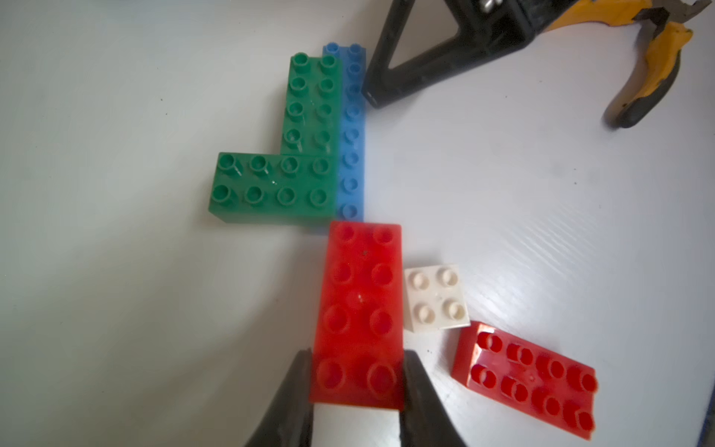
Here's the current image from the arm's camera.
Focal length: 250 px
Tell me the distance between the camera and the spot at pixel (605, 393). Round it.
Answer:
~0.14 m
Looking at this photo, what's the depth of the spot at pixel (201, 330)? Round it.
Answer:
~0.14 m
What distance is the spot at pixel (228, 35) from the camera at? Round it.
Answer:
~0.20 m
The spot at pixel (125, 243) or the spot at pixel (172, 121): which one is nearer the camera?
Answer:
the spot at pixel (125, 243)
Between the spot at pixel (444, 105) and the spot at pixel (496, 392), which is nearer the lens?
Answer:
the spot at pixel (496, 392)
